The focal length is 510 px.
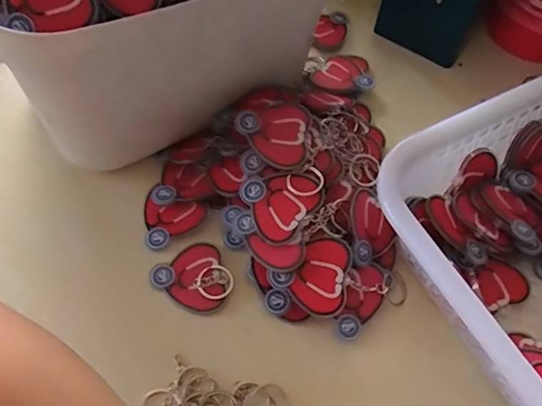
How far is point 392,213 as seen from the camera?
0.316m

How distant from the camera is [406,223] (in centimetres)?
31.6

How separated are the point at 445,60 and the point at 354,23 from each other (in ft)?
0.310

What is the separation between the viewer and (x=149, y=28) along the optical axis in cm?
27.7

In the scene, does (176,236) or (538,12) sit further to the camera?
(538,12)

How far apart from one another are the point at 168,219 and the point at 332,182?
124 mm

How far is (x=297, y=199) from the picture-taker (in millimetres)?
341

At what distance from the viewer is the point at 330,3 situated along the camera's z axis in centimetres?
50.3

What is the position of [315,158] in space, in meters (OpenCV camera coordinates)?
(0.031, -0.031, 0.358)

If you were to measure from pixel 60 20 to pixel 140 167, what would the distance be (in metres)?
0.144

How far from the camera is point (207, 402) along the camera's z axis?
1.034 feet

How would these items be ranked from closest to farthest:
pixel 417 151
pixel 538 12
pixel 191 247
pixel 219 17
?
pixel 219 17 → pixel 417 151 → pixel 191 247 → pixel 538 12

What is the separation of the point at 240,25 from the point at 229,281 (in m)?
0.170

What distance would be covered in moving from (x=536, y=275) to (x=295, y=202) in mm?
187

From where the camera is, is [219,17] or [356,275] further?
[356,275]

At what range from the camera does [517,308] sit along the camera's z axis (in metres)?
0.359

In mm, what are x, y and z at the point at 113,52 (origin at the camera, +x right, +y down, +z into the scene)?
(-89, -85, 286)

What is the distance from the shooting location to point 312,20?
37.3cm

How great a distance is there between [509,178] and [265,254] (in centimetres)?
19.9

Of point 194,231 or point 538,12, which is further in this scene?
point 538,12

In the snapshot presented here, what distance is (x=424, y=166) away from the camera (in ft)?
1.135

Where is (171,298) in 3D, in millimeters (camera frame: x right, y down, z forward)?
(-70, 68, 358)

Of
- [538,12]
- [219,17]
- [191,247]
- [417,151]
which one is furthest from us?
[538,12]
